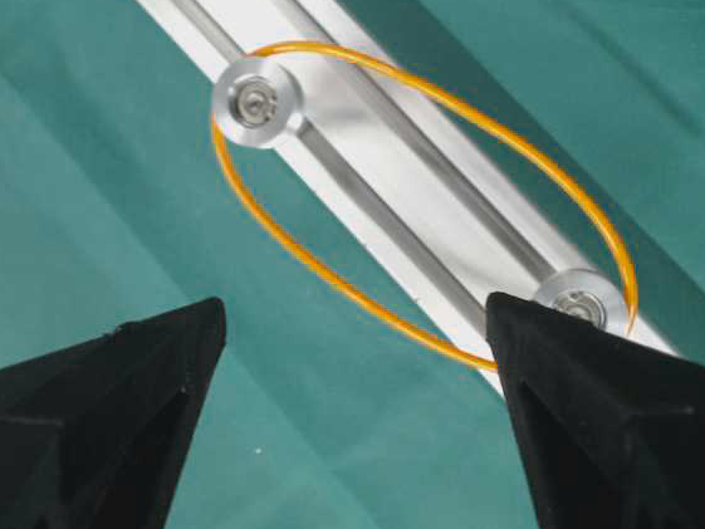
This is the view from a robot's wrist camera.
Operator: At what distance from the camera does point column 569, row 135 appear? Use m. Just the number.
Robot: 0.337
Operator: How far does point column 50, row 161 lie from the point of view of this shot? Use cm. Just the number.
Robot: 40.9
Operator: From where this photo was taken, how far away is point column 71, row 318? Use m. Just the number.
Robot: 0.409
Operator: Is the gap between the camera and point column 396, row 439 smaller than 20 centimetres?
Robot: no
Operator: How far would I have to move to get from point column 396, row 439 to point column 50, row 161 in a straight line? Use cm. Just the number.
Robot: 21.9
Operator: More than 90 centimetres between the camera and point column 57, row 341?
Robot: no
